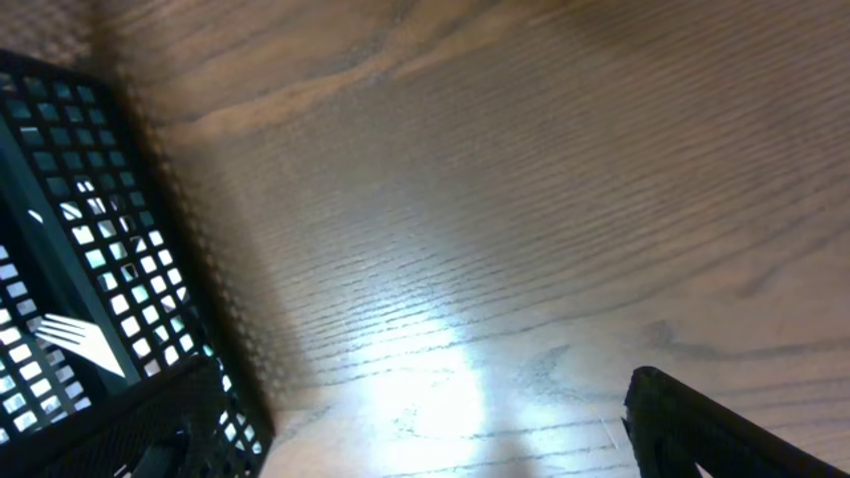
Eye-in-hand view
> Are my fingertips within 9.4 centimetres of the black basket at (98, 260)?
no
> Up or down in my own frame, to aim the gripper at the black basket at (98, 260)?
down
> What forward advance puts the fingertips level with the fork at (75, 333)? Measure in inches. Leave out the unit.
5.9
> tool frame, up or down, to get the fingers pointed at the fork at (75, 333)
down
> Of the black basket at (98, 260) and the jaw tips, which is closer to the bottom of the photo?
the jaw tips
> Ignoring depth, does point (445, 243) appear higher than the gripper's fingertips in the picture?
yes
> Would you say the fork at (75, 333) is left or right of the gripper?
left
